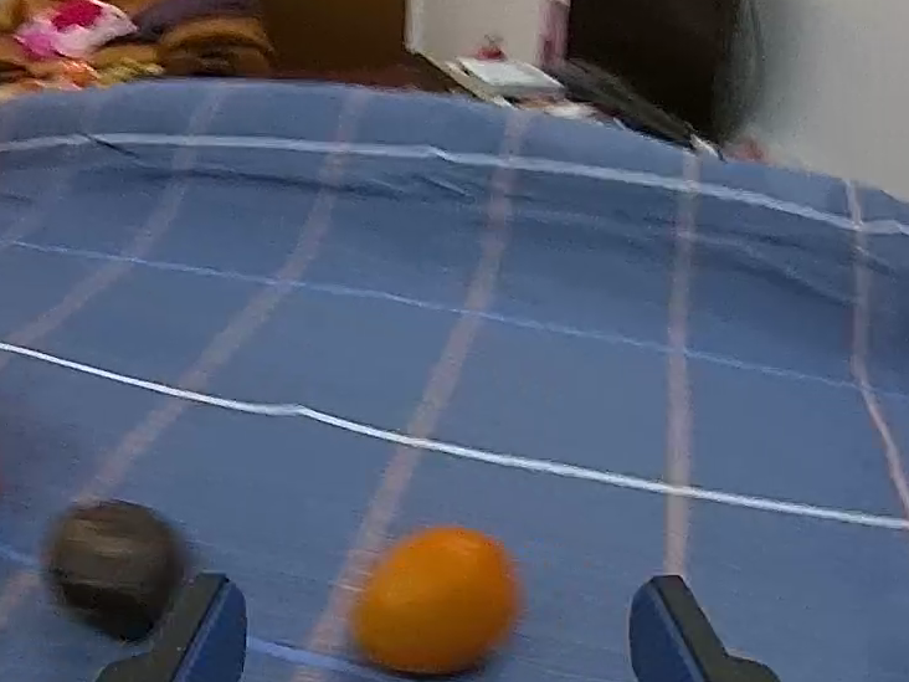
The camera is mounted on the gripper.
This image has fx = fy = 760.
Measure the width of the large orange at (435, 608) from the image.
Answer: 3.7 centimetres
depth of the large orange at (435, 608)
Answer: 16.7 centimetres
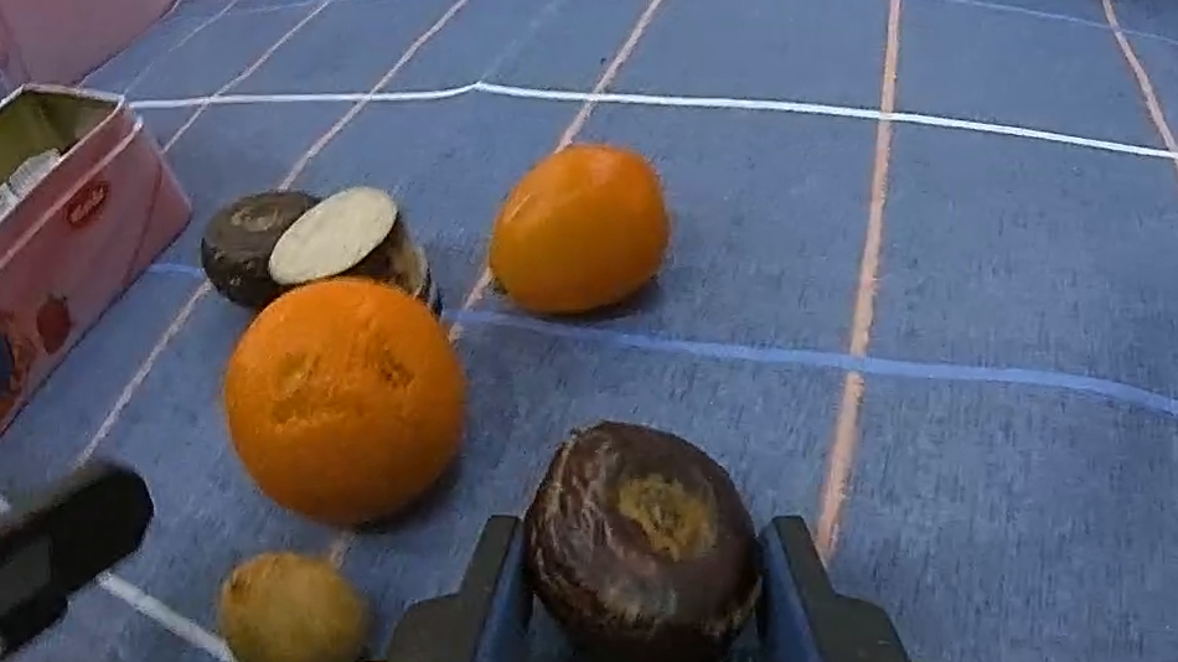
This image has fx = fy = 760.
Measure the width of the dark fruit at (640, 536) from the image.
Answer: 3.6 centimetres
depth of the blue checked cloth
Answer: 13.4 centimetres
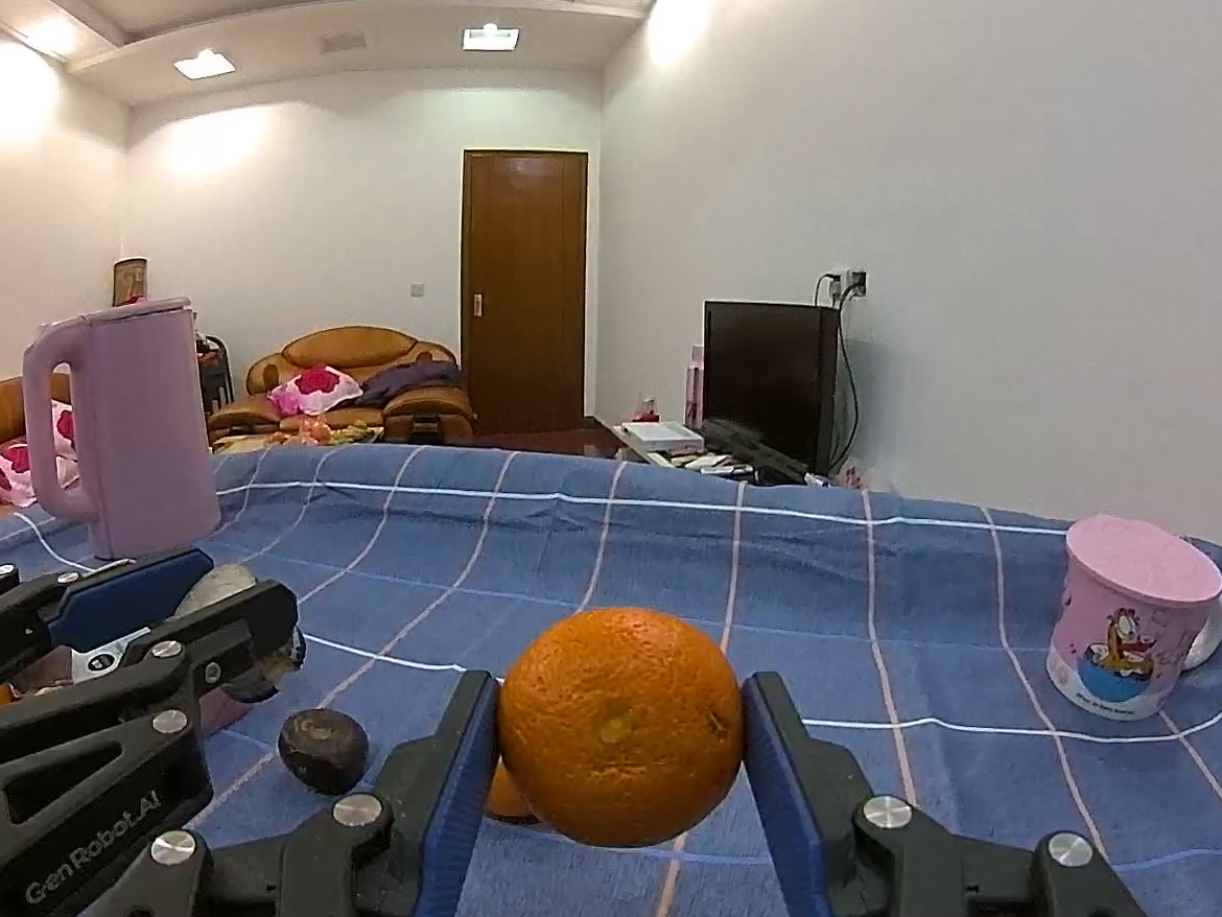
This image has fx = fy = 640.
depth of the pink cartoon cup
Answer: 23.2 centimetres
